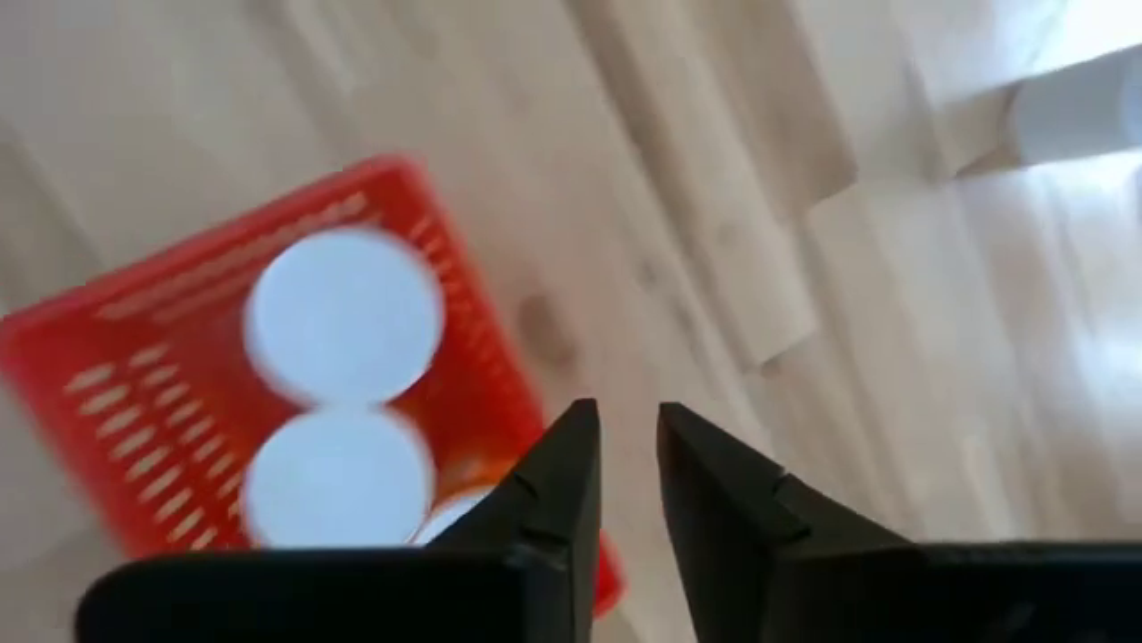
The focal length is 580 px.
Which half of a non-mirrored copy of this photo contains the white cap at 347,302, left or right?
left
If you ran np.flipud on the photo, which side would the basket at 156,409 appear on, left or right?
left
